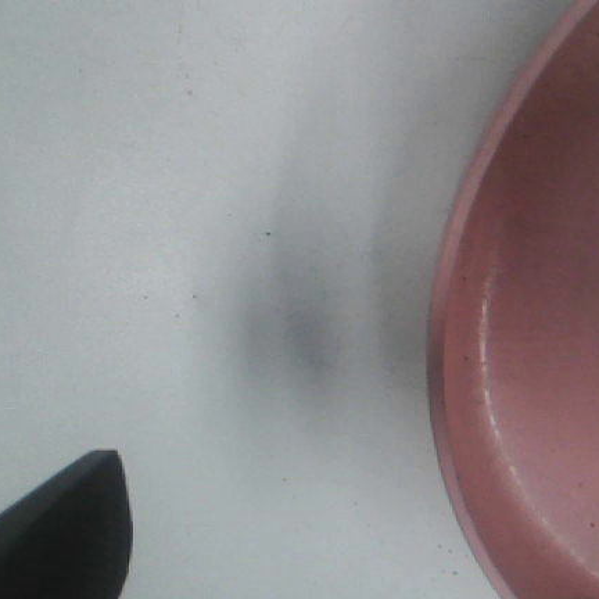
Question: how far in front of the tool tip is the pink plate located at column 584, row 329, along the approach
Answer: 2.4 inches

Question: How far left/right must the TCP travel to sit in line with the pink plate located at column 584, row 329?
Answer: 2.2 inches right

